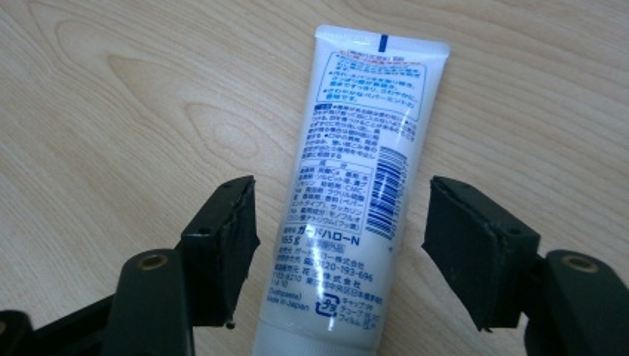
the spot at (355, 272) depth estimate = 0.097 m
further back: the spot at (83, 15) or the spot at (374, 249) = the spot at (83, 15)
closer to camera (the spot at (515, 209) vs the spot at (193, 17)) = the spot at (515, 209)
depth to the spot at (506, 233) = 0.066 m
